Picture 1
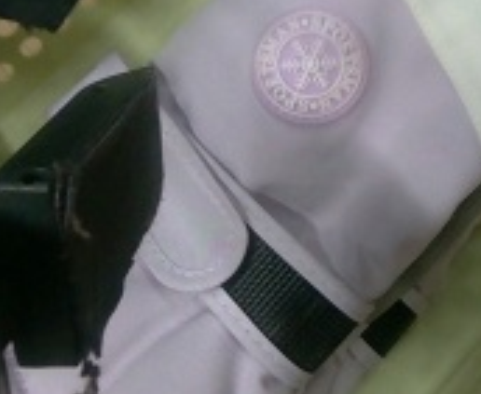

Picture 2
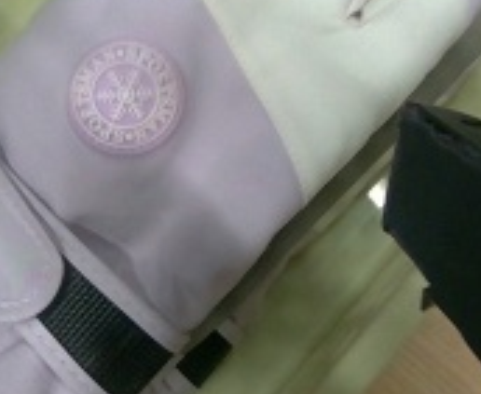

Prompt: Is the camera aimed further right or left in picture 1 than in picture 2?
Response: left

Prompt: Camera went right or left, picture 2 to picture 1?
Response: left

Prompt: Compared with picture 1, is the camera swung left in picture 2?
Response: no

